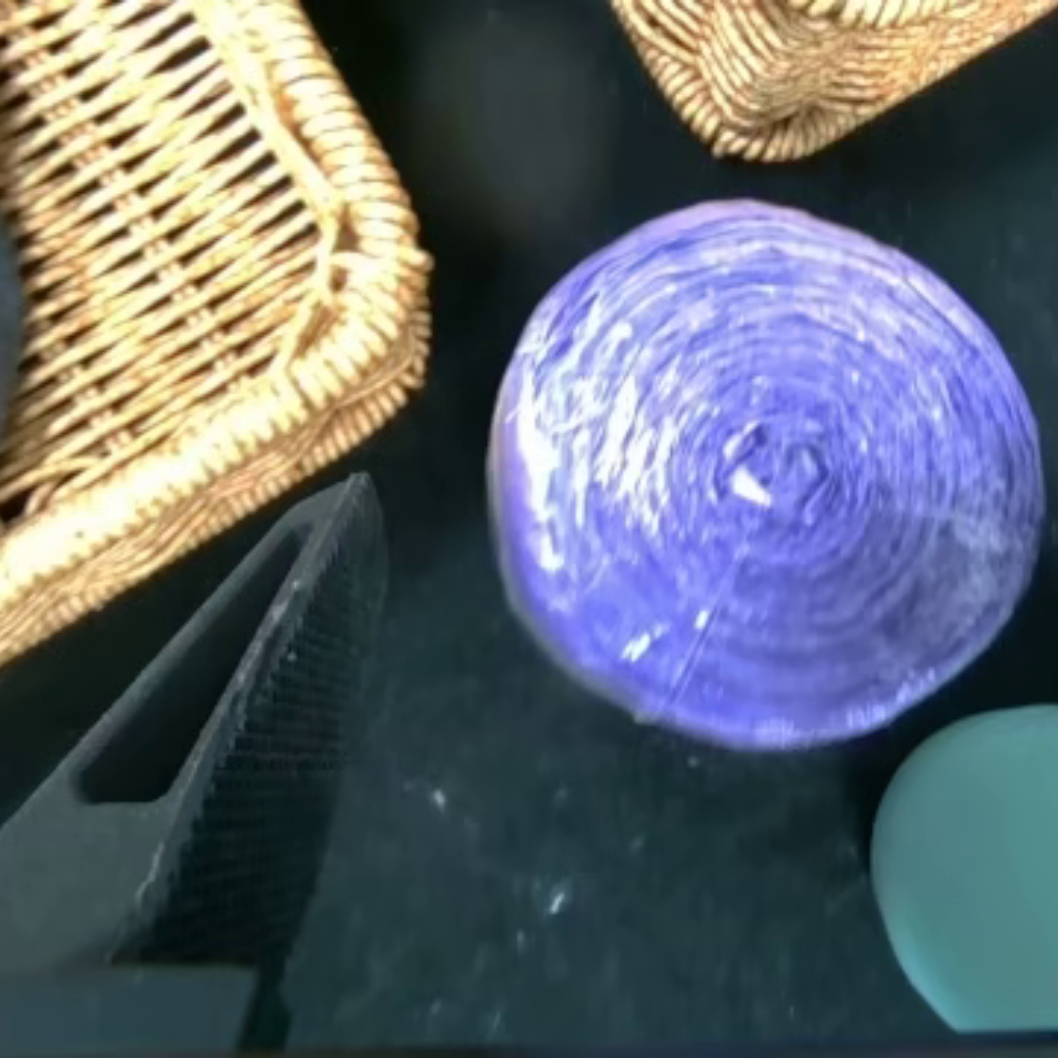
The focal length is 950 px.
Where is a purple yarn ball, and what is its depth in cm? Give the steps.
Pixel: (765, 459)
Opposite edges: (500, 392), (1030, 569)
Apparent size = sqrt((1030 - 500)**2 + (569 - 392)**2) = 559 px
Physical size ~ 6.1 cm
Distance from the camera = focal length * physical size / apparent size = 950 * 6.1 / 559 = 10.4 cm
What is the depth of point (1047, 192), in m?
0.226
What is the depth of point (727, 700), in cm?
10.3
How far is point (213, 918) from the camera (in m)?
0.074
